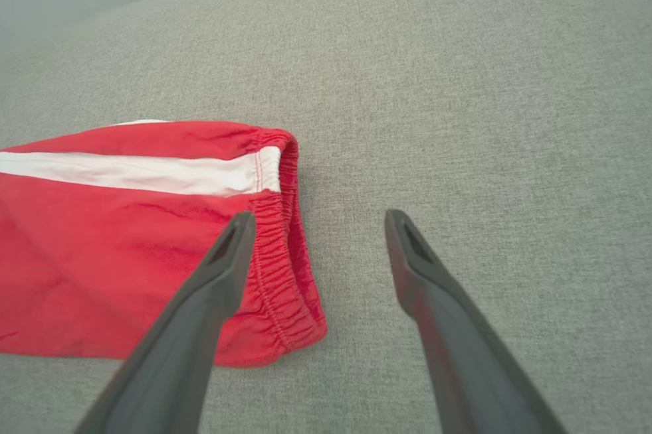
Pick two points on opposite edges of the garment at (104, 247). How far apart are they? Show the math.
Physical size ≈ 15.6 cm
Opposite edges: (103, 356), (107, 127)
Size in the image = √((107 - 103)² + (356 - 127)²) = 229 px
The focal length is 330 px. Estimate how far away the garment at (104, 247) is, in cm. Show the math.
Depth = focal length · physical size / size in the image = 330 · 15.6 / 229 = 22.5 cm
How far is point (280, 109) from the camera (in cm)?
24.0
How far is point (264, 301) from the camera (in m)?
0.150
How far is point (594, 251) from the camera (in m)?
0.157
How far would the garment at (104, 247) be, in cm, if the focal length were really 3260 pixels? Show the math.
Depth = focal length · physical size / size in the image = 3260 · 15.6 / 229 = 222.1 cm
